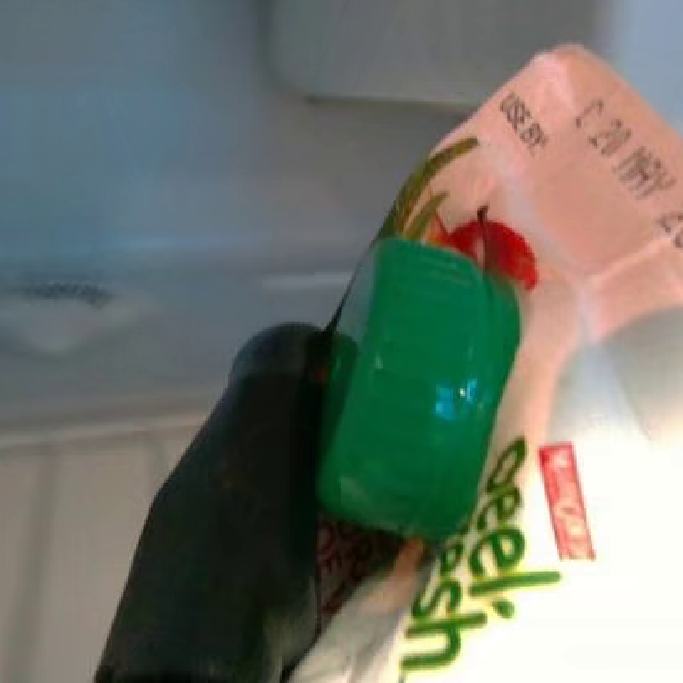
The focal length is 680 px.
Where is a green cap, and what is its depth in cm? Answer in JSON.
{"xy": [427, 390], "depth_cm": 5.9}
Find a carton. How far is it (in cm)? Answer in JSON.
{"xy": [618, 383], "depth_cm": 5.8}
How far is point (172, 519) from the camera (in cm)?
6.1
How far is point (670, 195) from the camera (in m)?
0.061
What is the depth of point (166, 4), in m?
0.292
